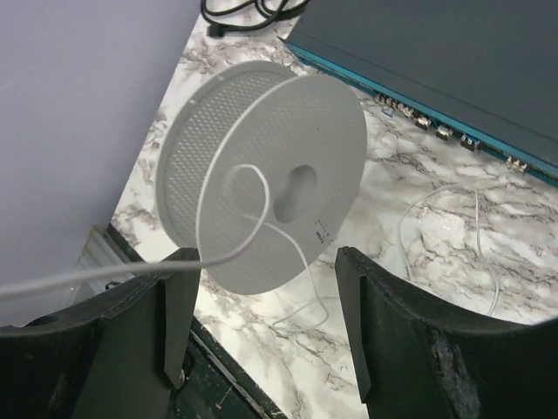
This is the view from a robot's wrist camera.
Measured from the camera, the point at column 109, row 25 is 56.2 cm away.
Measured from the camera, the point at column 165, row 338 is 10.5 cm away.
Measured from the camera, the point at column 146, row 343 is 9.1 cm away.
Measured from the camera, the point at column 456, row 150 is 32.4 cm away.
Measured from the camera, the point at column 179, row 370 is 11.9 cm away.
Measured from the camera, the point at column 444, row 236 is 31.7 cm away.
